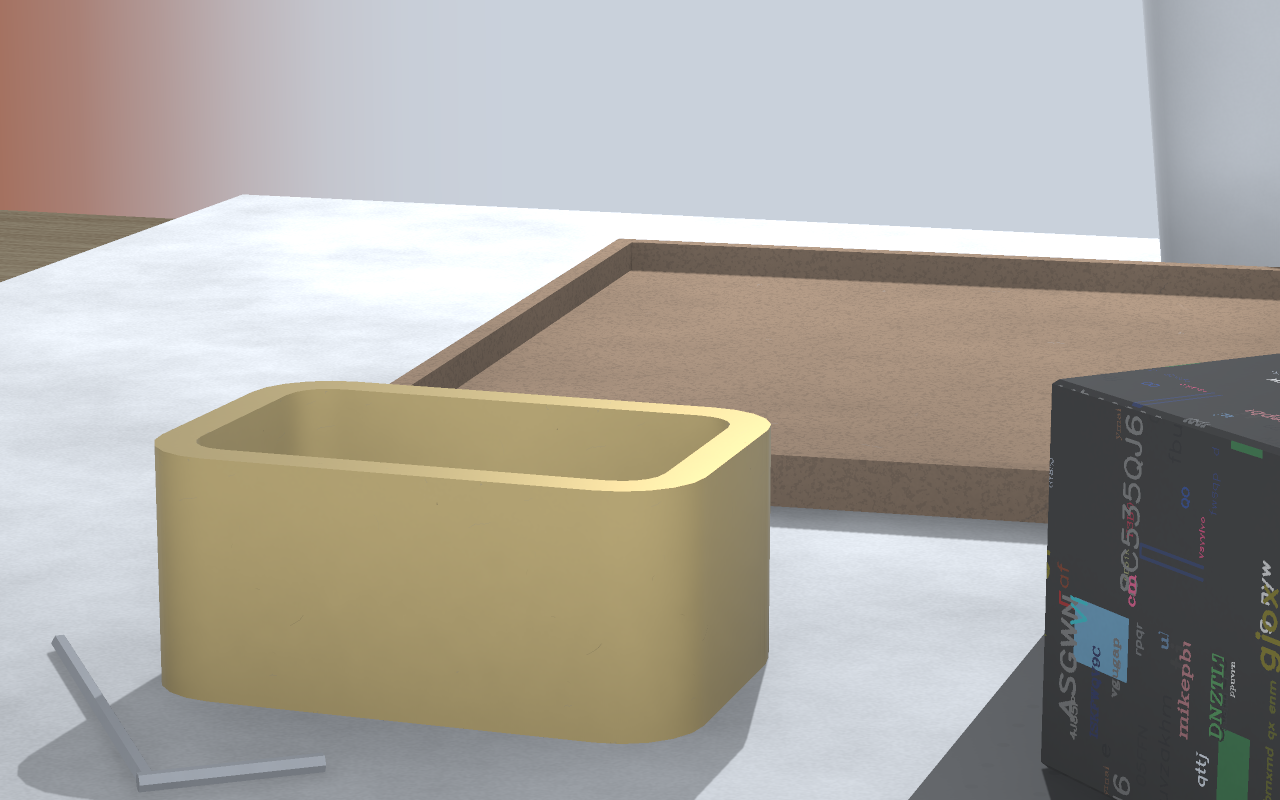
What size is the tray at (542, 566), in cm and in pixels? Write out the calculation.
Real size ~ 10.5 cm
Edges: (157, 539), (768, 583)
Size in the image = sqrt((768 - 157)**2 + (583 - 539)**2) = 613 px
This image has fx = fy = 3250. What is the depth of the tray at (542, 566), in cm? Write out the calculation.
Distance = focal length * real size / size in the image = 3250 * 10.5 / 613 = 55.7 cm
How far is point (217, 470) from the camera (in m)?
0.538
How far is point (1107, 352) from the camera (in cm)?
81.5
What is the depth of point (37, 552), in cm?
64.3
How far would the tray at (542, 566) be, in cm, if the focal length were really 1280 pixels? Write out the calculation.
Distance = focal length * real size / size in the image = 1280 * 10.5 / 613 = 21.9 cm
